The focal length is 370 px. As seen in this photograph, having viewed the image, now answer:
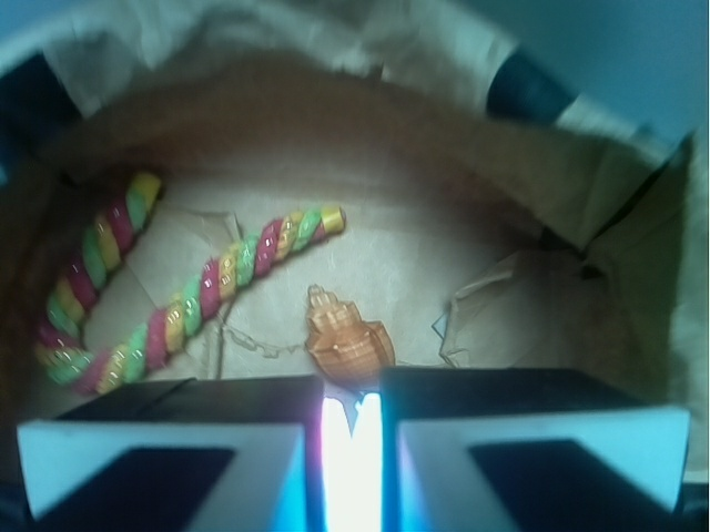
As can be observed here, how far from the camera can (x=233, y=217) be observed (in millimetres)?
175

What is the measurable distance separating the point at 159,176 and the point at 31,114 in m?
0.080

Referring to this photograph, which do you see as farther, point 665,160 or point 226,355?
point 226,355

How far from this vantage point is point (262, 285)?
0.174 m

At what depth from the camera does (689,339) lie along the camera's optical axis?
69 millimetres

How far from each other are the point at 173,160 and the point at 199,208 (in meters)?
0.026

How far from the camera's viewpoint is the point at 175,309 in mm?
154

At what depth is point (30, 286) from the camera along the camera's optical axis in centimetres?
15.5

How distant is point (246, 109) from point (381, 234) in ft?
0.270

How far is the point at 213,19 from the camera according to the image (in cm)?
10.3

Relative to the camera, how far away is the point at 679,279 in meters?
0.070

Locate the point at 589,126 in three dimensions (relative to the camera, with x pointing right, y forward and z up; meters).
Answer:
(0.054, 0.075, 0.031)

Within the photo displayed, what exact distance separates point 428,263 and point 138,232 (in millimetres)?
142

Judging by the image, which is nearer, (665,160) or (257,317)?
(665,160)

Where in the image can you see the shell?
[347, 341]

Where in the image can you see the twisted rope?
[189, 305]

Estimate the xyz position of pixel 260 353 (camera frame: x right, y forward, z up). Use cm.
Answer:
(-3.6, 16.8, -3.8)

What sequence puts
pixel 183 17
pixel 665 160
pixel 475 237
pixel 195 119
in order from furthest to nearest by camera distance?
pixel 475 237 > pixel 195 119 > pixel 183 17 > pixel 665 160

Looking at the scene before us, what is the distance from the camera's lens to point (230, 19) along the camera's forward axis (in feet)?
0.345
